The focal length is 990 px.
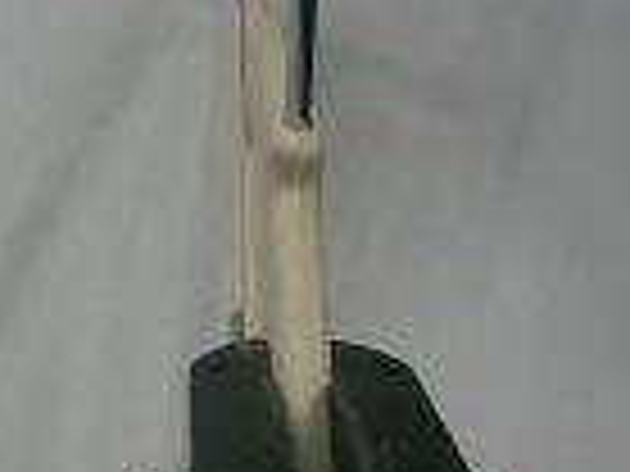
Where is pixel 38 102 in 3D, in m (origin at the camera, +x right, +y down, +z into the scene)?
(-0.086, -0.041, 0.305)

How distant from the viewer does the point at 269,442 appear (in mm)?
87

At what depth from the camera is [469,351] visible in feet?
0.888

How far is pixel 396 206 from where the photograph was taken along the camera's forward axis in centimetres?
30.1

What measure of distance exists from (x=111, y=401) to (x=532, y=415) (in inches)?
4.32

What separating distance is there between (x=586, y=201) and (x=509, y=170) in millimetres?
25

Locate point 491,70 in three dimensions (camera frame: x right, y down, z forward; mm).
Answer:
(58, -54, 348)

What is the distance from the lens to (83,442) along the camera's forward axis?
23.3 cm

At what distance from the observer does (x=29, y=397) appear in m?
0.238

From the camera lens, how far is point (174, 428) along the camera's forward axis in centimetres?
24.0

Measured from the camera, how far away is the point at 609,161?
1.079 ft

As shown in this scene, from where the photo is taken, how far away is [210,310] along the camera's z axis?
265 mm

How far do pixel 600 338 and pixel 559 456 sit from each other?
42 millimetres

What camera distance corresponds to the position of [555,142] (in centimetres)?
33.0

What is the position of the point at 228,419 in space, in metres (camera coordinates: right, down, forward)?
(-0.008, 0.017, 0.091)

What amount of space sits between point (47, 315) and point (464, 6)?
0.195 m
